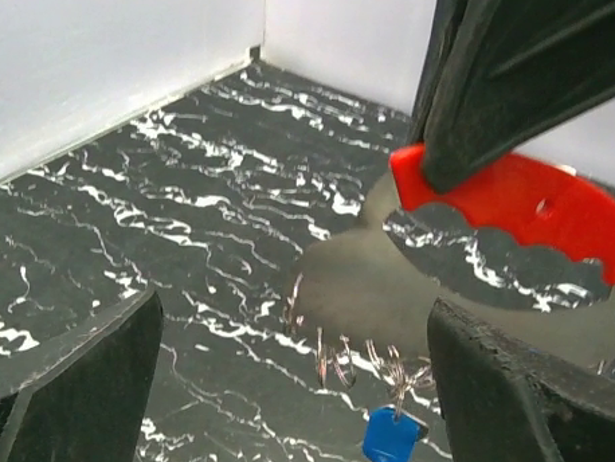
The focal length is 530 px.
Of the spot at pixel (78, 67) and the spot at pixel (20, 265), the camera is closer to the spot at pixel (20, 265).
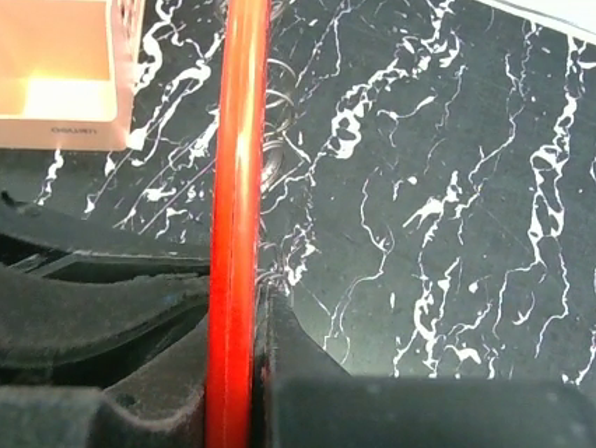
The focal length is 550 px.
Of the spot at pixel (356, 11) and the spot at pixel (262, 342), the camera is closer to the spot at pixel (262, 342).
